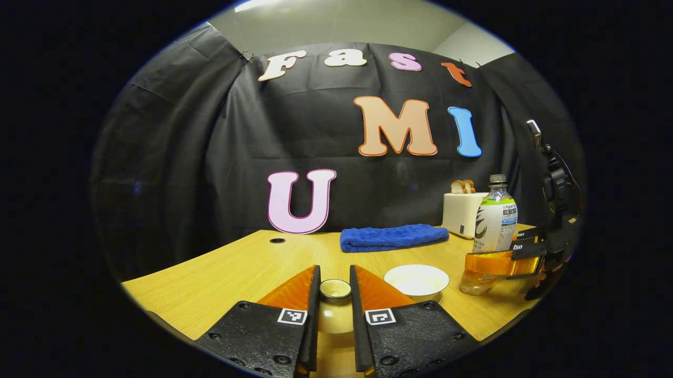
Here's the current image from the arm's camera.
Going straight from the spot at (385,203) to the desk @ (220,278) covers 25 in.
The spot at (313,239) and the spot at (400,235) are 12 in apart.
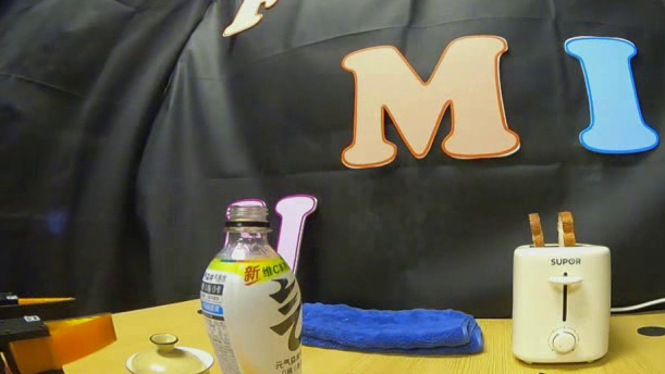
Going straight from the spot at (370,162) to the spot at (554,266) covers 18 in.
The spot at (601,284) and the white toaster @ (562,303) are 2 in apart.
